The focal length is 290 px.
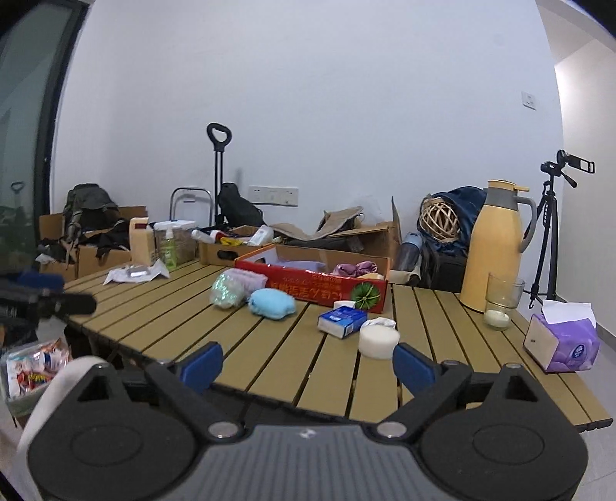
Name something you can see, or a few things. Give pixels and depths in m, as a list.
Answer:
- round white sponge (379, 340): 0.392 m
- tissue pack (342, 319): 0.461 m

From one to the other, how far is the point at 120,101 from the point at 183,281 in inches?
68.80

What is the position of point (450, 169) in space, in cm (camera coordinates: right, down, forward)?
(64.6, -49.8, 112.8)

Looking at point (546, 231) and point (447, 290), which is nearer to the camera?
point (447, 290)

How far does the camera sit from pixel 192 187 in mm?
1442

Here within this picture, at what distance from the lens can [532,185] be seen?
1027 millimetres

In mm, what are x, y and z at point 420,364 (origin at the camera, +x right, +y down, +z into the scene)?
(44, 34, 103)

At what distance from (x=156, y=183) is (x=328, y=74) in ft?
3.761

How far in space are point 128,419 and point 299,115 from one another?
1.431 meters

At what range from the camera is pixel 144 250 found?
753mm

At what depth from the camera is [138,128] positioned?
1411 mm

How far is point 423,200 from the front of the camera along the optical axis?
114.6 centimetres

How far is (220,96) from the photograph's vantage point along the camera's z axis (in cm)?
127.1

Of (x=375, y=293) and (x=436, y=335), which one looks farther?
(x=375, y=293)

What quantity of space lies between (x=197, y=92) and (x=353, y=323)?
5.141ft

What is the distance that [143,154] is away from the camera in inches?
57.10

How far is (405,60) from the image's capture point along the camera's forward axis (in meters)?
1.027

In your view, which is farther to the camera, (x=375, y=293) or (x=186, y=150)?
(x=186, y=150)
